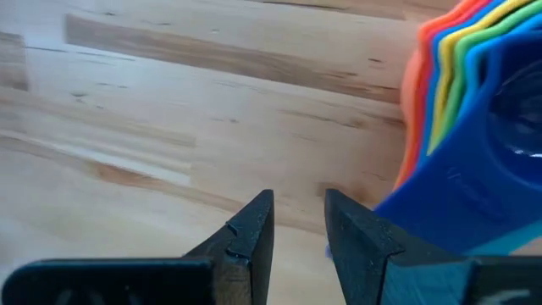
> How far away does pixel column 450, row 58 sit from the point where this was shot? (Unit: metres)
roughly 0.093 m
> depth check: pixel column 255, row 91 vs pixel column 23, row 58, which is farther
pixel column 23, row 58
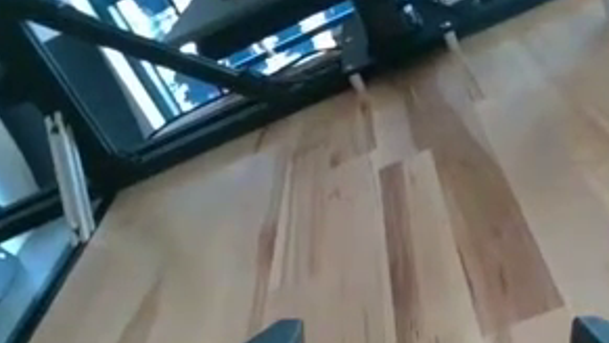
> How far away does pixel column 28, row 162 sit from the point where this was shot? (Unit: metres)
roughly 0.854 m
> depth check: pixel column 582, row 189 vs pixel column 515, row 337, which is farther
pixel column 582, row 189
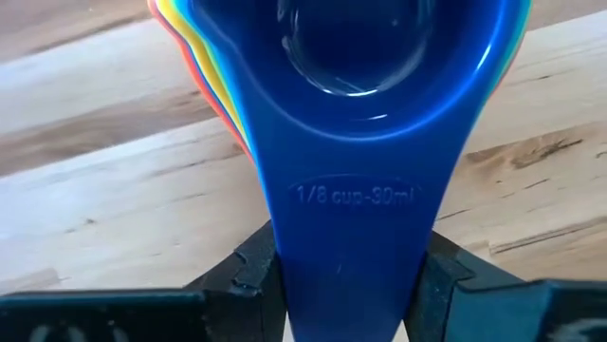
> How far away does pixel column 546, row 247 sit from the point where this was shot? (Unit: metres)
roughly 0.148 m
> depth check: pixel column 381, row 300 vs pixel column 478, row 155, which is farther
pixel column 478, row 155
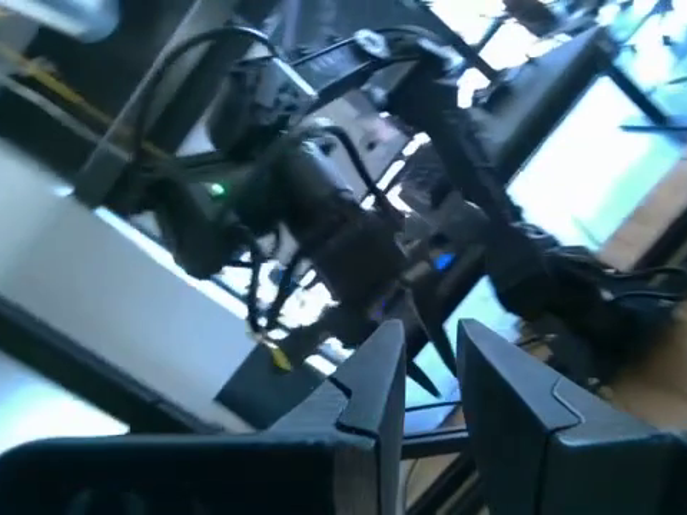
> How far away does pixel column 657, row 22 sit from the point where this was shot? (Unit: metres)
roughly 2.799 m
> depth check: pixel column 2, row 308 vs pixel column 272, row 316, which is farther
pixel column 2, row 308
